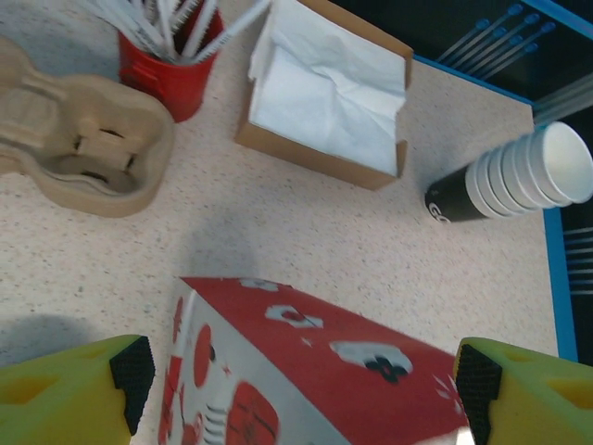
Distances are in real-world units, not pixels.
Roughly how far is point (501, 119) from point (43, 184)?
2.322 ft

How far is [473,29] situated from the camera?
55.4 centimetres

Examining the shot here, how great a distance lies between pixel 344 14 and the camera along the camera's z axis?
478mm

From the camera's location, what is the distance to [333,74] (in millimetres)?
454

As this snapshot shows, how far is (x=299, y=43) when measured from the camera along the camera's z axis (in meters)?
0.452

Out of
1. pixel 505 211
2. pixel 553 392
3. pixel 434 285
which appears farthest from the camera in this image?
pixel 434 285

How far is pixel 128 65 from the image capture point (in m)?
0.319

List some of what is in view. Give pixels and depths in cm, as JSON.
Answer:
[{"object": "cardboard cup carrier", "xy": [80, 139], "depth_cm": 32.2}, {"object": "napkin box", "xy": [325, 92], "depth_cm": 44.4}]

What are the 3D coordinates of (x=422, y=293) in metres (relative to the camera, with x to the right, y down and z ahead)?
(0.177, 0.100, 0.506)

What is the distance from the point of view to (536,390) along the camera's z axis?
63 millimetres

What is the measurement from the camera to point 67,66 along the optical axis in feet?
1.241

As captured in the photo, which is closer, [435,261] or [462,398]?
[462,398]

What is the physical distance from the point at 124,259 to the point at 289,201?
7.78 inches

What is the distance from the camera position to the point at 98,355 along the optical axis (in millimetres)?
77

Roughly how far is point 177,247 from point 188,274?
0.032 meters

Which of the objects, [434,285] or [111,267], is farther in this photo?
[434,285]

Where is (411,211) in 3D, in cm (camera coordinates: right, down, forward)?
(16.9, -1.5, 52.8)

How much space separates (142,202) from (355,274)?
0.276m
